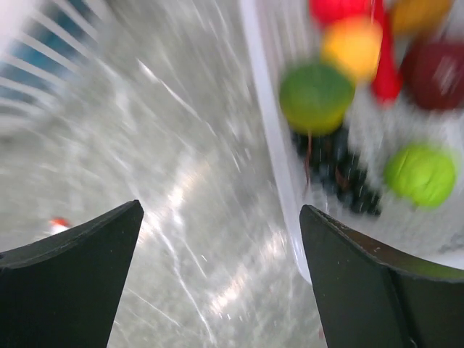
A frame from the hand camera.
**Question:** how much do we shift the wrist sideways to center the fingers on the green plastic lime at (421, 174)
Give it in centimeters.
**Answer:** right by 20.1 centimetres

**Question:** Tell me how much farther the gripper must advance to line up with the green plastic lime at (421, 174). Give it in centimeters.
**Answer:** 10.7 centimetres

